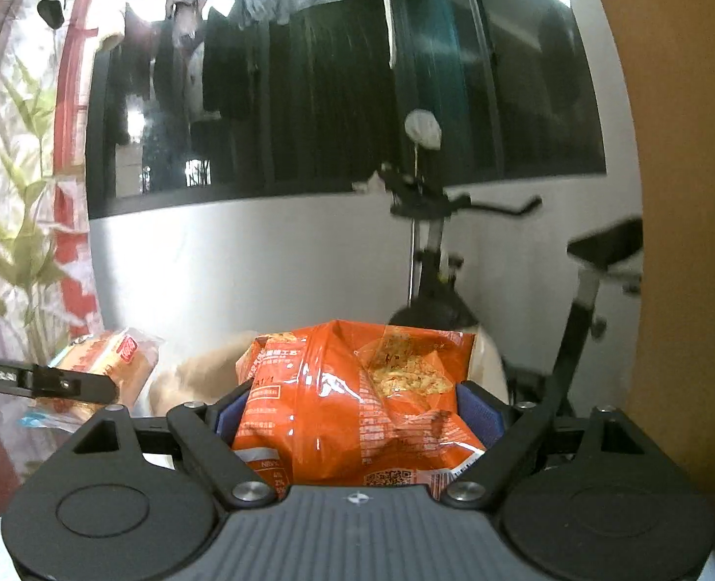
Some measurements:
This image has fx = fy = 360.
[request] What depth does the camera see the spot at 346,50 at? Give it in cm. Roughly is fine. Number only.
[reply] 155
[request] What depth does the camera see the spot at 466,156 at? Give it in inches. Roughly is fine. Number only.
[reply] 59
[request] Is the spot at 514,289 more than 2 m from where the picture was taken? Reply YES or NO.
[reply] NO
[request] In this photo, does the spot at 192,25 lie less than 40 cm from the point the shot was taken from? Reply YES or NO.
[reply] NO
